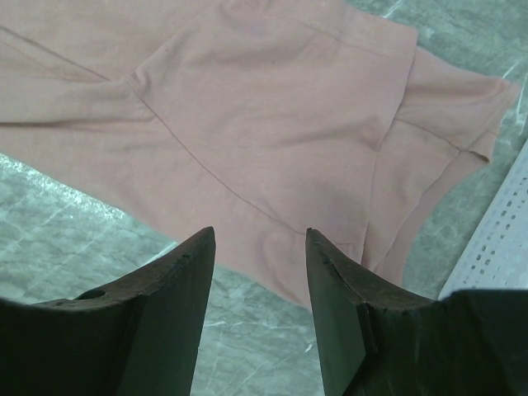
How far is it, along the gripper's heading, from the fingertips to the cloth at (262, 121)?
5.3 inches.
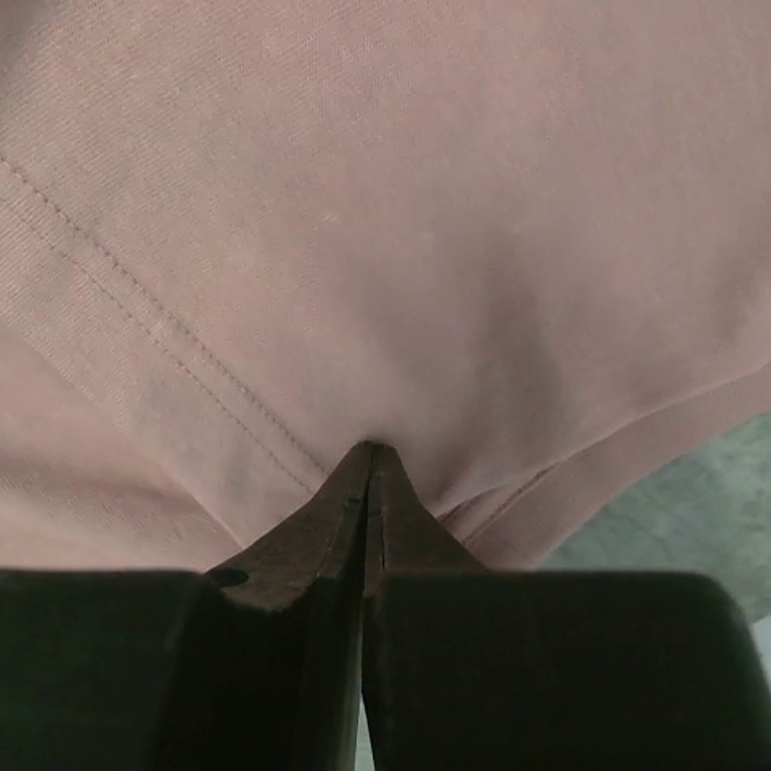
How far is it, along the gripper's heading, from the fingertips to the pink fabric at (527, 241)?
0.9 inches.
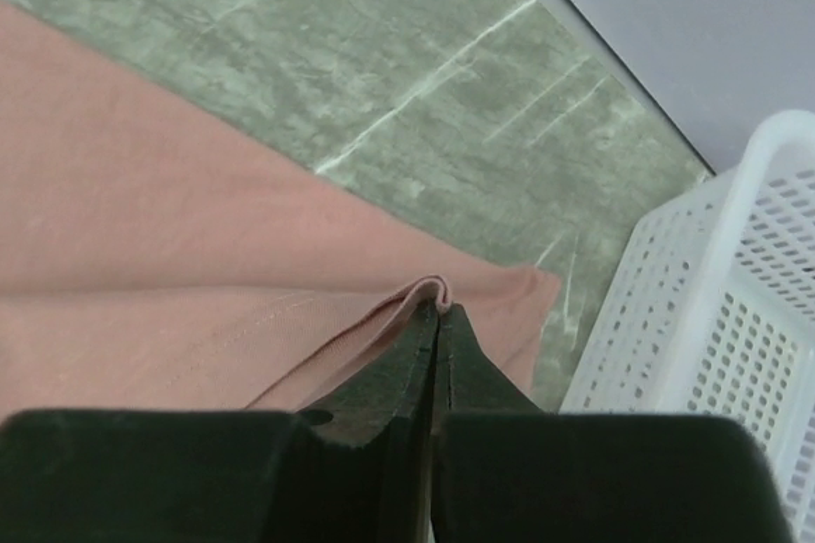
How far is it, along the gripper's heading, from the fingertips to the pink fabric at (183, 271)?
2.2 inches.
